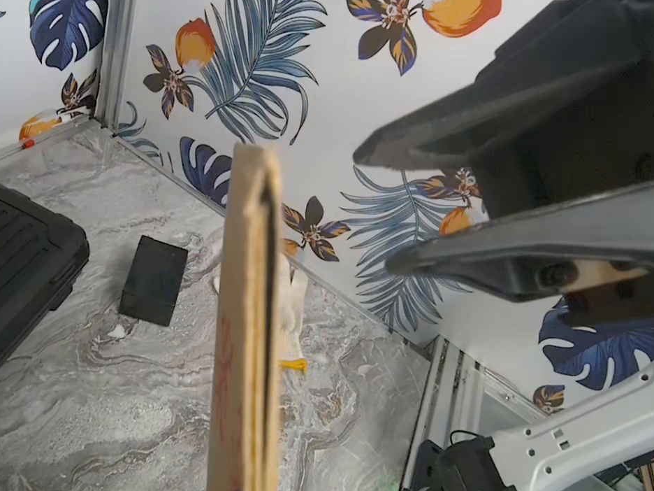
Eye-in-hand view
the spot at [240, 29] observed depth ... 724 mm
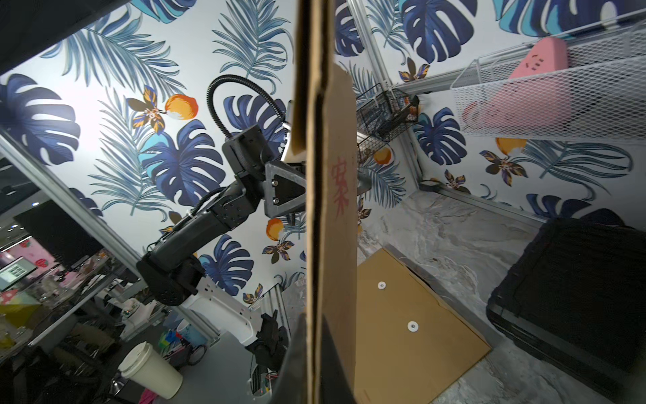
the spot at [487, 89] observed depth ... 435 mm
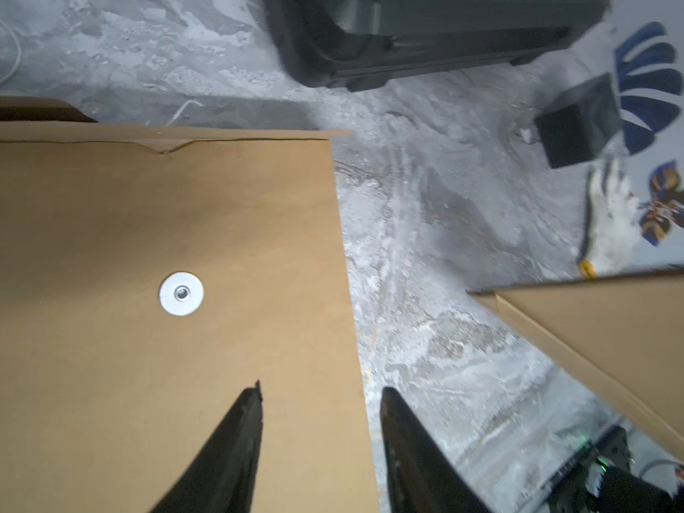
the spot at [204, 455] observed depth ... 68 mm
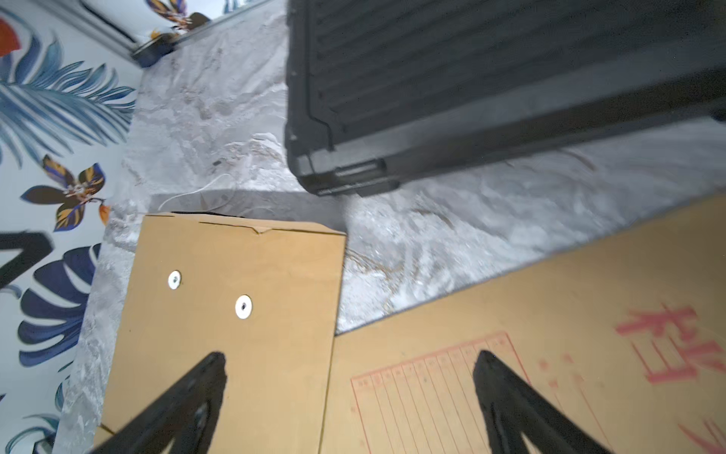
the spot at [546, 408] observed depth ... 66 mm
